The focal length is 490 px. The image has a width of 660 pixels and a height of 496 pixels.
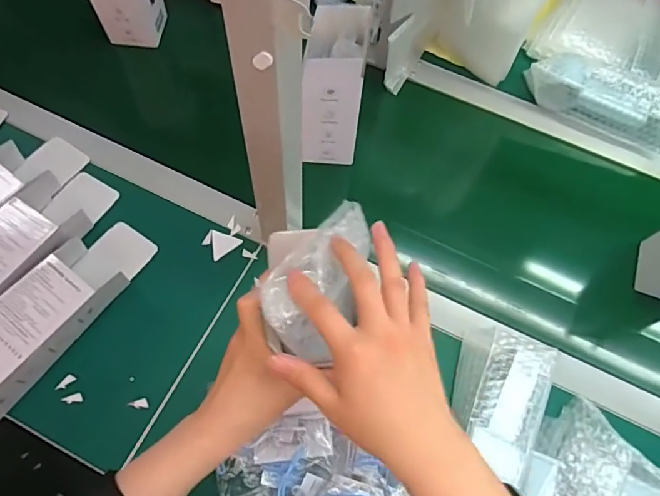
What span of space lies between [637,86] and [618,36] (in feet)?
0.394

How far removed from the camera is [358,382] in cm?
29.4

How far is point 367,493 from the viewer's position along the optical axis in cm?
46.8

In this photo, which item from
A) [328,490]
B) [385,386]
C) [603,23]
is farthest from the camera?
[603,23]

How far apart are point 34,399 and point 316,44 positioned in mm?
497

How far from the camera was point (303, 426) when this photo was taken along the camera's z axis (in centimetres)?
51.5

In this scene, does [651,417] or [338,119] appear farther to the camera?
[651,417]

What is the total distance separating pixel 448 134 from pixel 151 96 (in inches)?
22.74

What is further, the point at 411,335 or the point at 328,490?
the point at 328,490

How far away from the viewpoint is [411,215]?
3.531 ft

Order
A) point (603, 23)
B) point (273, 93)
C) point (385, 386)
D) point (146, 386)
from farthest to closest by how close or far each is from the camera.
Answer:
point (603, 23), point (146, 386), point (273, 93), point (385, 386)

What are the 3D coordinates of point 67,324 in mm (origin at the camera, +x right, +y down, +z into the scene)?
(-275, 80, 513)

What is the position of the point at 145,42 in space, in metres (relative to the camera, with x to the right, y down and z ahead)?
(-0.279, -0.311, 0.735)

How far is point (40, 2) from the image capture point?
112.5 cm

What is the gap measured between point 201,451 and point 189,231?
1.047 feet

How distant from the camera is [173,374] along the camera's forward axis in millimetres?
548

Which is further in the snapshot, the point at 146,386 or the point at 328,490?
the point at 146,386

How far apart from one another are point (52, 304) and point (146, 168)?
0.235 m

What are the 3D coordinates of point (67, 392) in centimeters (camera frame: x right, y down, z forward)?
(-28.5, 15.7, 53.4)

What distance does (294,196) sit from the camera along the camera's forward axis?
1.700 feet

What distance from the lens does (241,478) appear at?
1.644 ft

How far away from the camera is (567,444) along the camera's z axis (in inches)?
18.83

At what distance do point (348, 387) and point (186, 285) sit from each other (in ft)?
1.149
